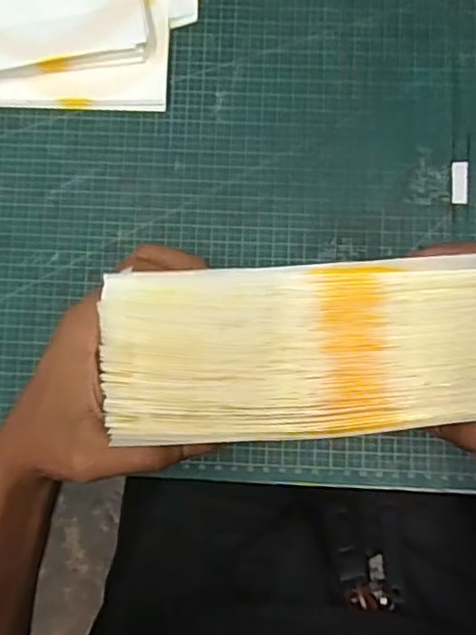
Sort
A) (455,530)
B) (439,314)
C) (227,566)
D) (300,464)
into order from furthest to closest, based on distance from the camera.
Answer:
(455,530) → (227,566) → (300,464) → (439,314)

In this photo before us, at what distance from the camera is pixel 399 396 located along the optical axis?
27.7 centimetres

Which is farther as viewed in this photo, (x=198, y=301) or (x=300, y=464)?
(x=300, y=464)

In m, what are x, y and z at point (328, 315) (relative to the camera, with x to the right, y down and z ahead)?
(0.041, -0.001, 0.278)

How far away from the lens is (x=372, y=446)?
1.265 ft

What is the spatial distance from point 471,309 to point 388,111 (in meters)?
0.180

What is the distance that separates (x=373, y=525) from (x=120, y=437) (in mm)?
291

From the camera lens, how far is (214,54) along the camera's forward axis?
409 millimetres

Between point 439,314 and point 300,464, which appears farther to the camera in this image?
point 300,464

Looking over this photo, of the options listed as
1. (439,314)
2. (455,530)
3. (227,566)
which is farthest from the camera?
(455,530)

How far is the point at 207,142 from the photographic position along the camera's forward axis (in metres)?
0.405

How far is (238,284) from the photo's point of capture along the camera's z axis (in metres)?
0.284

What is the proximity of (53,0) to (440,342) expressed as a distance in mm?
325

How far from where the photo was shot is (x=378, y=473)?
1.260 ft

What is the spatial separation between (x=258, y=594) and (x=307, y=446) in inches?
5.25

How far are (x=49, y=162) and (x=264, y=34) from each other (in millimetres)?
166

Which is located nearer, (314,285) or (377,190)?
(314,285)

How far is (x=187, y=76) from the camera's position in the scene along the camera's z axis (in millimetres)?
407

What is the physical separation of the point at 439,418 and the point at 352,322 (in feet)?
0.187

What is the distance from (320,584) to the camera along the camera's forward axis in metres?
0.455

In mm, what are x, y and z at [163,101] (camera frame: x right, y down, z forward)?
(-48, -141, 402)

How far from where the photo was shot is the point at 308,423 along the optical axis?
0.277 m

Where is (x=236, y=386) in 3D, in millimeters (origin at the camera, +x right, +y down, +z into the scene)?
(0, 31, 282)
